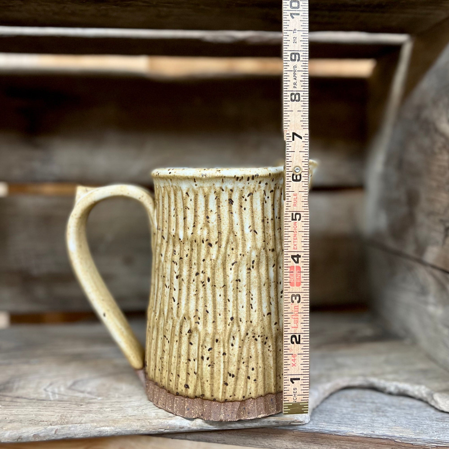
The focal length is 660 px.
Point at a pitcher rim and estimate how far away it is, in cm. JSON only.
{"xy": [215, 172], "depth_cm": 40.4}
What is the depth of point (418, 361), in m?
0.51
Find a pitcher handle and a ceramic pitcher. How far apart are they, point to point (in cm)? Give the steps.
Pitcher handle: pixel (91, 271), depth ≈ 46.2 cm
Ceramic pitcher: pixel (201, 289), depth ≈ 41.6 cm
Difference across the image ≈ 7.9 cm
Depth difference = 46.2 - 41.6 = 4.6 cm
Straight-line distance = √(difference across the image² + depth difference²) = √(7.9² + 4.6²) = 9.1 cm
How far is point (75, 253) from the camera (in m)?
0.46
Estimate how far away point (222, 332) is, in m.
0.41
